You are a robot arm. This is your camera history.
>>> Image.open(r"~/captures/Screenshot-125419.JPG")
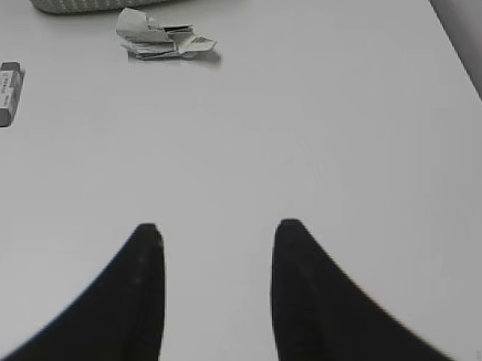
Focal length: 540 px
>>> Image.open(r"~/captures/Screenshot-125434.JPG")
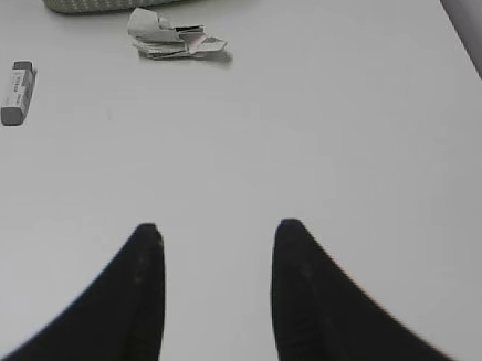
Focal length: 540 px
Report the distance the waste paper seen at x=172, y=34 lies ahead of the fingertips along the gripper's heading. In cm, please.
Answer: About 38.1 cm
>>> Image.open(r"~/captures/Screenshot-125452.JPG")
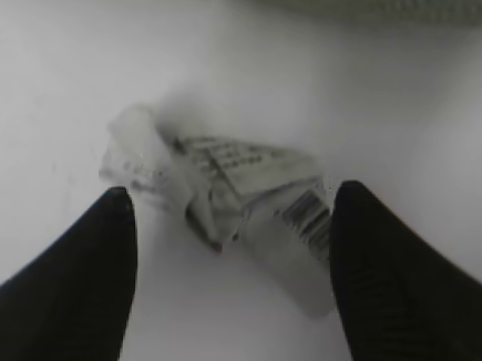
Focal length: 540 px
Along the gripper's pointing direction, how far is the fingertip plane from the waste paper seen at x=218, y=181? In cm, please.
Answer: About 3.2 cm
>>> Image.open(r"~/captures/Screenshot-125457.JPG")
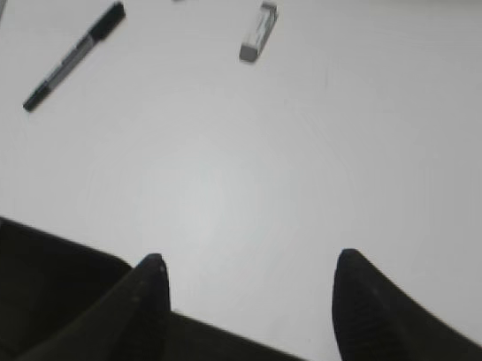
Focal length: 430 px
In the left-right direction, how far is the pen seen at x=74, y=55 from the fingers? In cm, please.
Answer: 16.1 cm left
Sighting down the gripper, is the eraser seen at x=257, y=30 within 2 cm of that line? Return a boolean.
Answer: False
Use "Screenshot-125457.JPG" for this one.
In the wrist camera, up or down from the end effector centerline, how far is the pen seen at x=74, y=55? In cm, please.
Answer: 2.4 cm up
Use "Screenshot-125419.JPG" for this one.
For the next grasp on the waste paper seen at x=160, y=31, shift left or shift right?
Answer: Left
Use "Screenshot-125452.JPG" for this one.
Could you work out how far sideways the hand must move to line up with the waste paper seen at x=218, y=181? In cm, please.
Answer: 0.5 cm left
